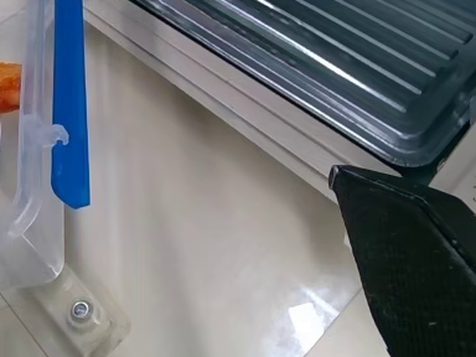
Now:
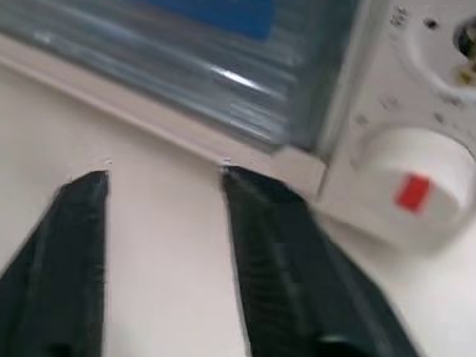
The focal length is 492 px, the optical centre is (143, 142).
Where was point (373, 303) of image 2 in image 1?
on the gripper
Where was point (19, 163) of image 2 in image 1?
[108, 125]
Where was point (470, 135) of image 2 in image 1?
out of view
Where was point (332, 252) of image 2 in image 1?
on the gripper
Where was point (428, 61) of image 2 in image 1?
out of view
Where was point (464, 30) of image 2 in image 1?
out of view
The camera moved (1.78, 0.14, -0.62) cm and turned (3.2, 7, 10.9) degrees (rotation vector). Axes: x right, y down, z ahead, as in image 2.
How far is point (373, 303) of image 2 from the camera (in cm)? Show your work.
In image 1: it moves with the camera, so can't triangulate
Depth ≈ 6.2 cm
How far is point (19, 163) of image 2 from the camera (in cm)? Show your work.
In image 1: (108, 125)
Lens distortion: small
With the camera's turn undone = (108, 125) rotated by (-3.2, -7, -10.9) degrees = (47, 165)
Shift in x = 47 - 19 = 28 px
Pixels from centre = 47 - 143 = -96 px
Depth = (focal length * move right - pixels from centre * move ahead) / shift = (492 * 1.78 - (-96) * (-0.62)) / 28 = (875.76 - 59.52) / 28 = 816.24 / 28 = 29.2 cm
